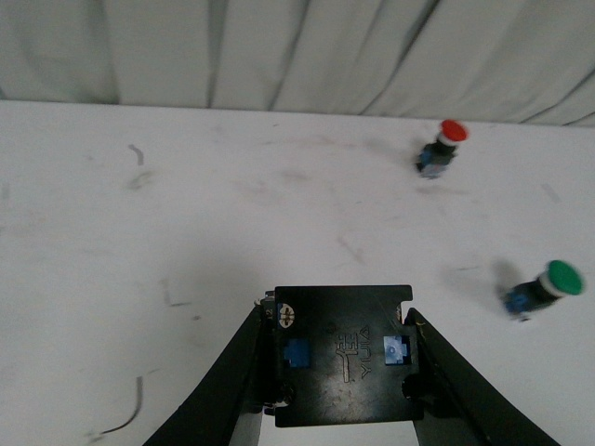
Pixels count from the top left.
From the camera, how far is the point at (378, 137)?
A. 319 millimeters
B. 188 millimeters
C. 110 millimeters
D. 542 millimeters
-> D
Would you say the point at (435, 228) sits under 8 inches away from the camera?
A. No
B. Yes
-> A
